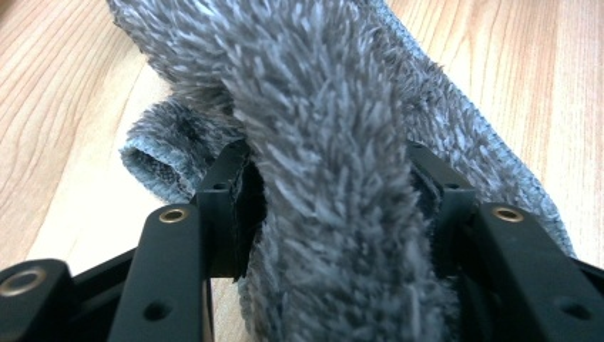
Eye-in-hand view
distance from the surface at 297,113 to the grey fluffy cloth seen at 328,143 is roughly 10 mm
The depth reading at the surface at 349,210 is 60 mm.
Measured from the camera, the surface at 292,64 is 70 mm away.
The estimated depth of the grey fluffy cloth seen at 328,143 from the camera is 65 mm.
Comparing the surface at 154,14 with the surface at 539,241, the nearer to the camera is the surface at 539,241.
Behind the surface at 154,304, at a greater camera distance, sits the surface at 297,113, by 21 mm.
